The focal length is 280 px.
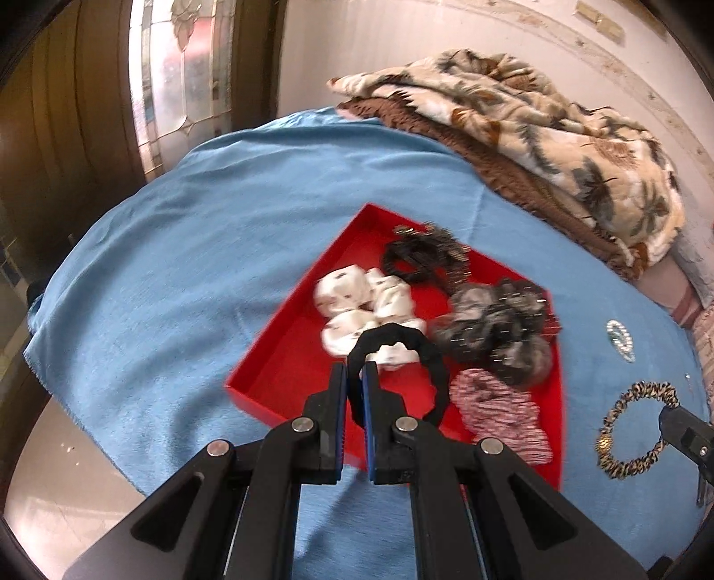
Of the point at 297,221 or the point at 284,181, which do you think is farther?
the point at 284,181

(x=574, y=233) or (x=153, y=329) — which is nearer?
(x=153, y=329)

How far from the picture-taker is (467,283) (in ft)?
0.751

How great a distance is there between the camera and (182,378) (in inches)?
6.45

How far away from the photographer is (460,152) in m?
0.502

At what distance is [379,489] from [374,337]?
101 mm

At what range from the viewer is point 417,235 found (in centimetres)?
24.8

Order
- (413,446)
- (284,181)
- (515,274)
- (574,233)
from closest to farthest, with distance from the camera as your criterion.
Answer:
(413,446)
(515,274)
(284,181)
(574,233)

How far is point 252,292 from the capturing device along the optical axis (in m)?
0.220

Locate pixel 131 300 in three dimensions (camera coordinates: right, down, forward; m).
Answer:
(-0.208, 0.001, 0.192)

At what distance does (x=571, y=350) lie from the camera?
25.6 centimetres

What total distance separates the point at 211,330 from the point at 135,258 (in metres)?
0.146

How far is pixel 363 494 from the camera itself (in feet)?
0.453

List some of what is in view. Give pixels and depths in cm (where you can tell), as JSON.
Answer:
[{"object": "grey scrunchie", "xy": [495, 325], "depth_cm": 17.6}, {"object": "glass panel", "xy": [183, 75]}, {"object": "red tray", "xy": [276, 370], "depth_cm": 17.7}, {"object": "black hair band", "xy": [422, 350]}, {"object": "blue cloth", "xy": [178, 250], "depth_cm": 23.9}, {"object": "folded patterned blanket", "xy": [535, 133], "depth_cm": 40.4}]

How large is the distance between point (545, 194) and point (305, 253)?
54.5 cm

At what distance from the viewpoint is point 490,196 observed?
47.6 centimetres

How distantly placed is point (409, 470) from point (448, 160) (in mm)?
570

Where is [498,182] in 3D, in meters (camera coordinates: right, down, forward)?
(0.311, -0.253, 0.496)
